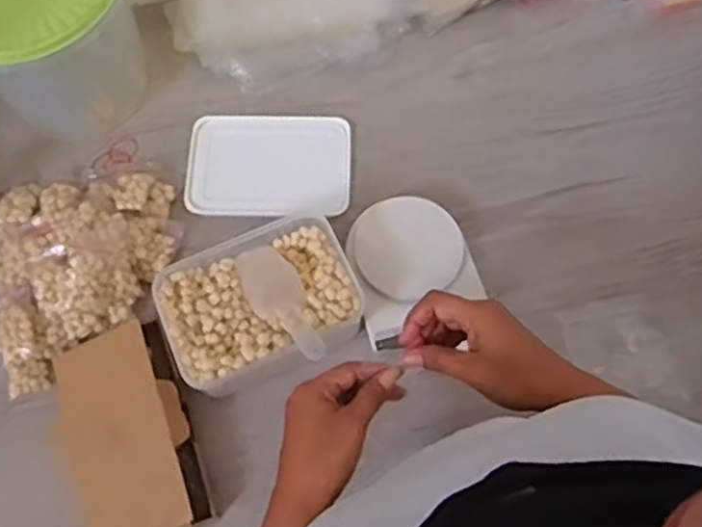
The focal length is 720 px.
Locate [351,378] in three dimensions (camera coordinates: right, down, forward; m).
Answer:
(0.000, 0.088, 0.566)

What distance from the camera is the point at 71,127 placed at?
32.26 inches

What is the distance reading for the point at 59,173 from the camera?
0.809 meters

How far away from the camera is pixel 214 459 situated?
2.363 ft

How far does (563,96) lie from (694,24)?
20.0 cm

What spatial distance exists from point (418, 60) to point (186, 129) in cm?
29.3

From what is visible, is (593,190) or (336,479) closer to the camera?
(336,479)

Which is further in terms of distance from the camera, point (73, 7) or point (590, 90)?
point (590, 90)

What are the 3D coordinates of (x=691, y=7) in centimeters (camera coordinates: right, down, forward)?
(43.0, -32.4, 89.3)

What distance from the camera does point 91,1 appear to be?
678 millimetres

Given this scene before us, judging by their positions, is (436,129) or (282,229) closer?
(282,229)

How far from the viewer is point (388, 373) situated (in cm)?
58.1

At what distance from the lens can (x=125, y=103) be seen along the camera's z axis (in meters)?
0.858

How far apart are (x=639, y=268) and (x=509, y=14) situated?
0.345 m

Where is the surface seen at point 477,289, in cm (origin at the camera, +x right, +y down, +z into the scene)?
(13.3, 2.6, 76.7)

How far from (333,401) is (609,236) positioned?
0.422m

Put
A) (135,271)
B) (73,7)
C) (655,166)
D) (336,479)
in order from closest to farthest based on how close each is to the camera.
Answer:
(336,479) < (73,7) < (135,271) < (655,166)

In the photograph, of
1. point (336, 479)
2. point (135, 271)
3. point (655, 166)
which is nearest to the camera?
point (336, 479)

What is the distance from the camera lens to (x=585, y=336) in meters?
0.764

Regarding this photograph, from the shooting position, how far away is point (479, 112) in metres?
0.851

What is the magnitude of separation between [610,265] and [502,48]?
29.1cm

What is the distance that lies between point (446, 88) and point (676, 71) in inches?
11.41

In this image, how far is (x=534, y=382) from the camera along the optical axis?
519 millimetres
